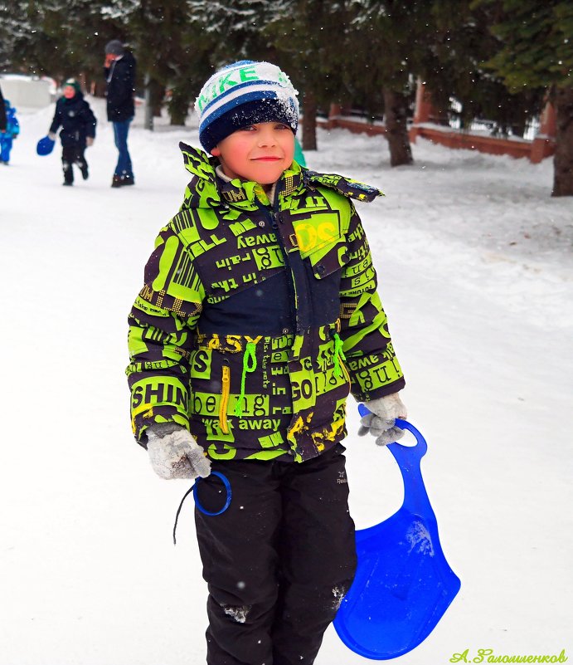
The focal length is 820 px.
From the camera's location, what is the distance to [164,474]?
73.5 inches

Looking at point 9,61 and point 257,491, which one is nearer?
point 257,491

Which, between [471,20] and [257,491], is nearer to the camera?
[257,491]

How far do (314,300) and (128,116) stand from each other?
10.2 meters

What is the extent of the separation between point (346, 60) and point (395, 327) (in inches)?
294

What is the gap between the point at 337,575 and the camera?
6.82 ft

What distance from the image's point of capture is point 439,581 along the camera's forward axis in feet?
7.19

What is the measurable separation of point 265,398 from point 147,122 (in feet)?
74.8

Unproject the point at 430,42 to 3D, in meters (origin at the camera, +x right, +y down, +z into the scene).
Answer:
(2.25, -4.52, 12.78)

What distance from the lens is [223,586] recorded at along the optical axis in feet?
6.59

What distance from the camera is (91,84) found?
119ft

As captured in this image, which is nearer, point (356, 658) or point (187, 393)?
point (187, 393)

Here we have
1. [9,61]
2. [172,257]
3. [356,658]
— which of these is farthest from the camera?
[9,61]

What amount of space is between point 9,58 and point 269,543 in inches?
1276

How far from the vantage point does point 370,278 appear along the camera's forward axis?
222 centimetres

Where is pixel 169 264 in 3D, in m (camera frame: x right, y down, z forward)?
(-0.28, -0.16, 1.96)

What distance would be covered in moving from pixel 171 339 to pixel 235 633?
0.75 meters

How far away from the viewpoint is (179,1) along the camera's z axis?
17.7 metres

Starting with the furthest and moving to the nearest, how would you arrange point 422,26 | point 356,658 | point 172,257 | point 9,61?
point 9,61, point 422,26, point 356,658, point 172,257

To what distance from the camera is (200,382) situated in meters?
2.02

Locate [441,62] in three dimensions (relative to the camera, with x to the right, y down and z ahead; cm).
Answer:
(245, -425, 1291)

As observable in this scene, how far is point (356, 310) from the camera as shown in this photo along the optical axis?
87.4 inches

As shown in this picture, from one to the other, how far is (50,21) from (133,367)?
76.1 feet
